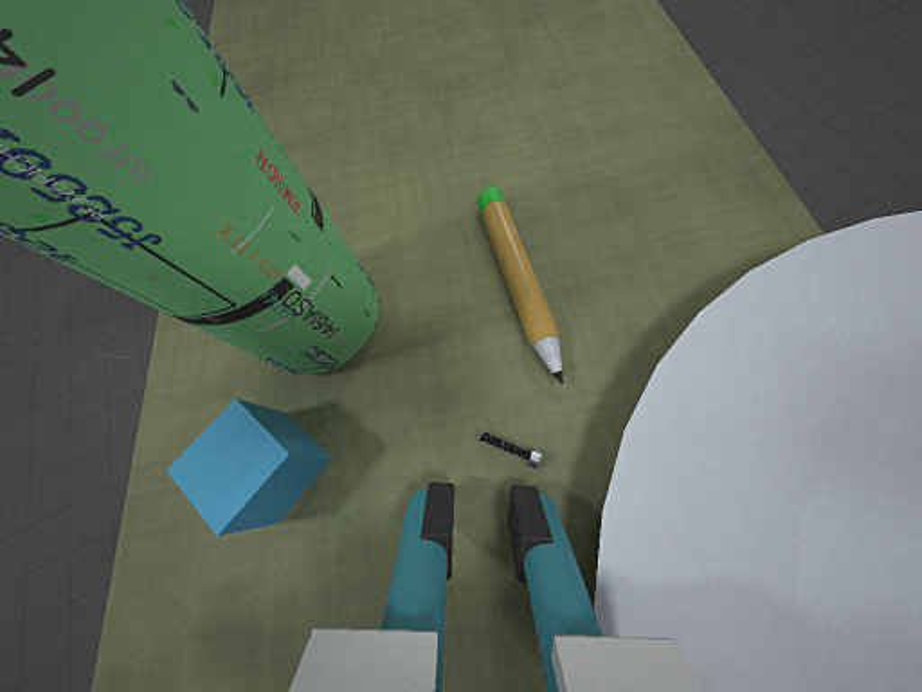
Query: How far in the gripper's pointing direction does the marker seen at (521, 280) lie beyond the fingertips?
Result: 4.2 centimetres.
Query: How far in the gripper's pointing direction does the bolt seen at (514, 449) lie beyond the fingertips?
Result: 1.0 centimetres.
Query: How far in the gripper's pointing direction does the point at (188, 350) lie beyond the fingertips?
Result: 5.3 centimetres.
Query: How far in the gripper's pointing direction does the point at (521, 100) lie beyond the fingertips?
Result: 12.2 centimetres.
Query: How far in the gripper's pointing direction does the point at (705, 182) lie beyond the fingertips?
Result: 7.4 centimetres.
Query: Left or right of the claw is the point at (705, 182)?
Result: Right.
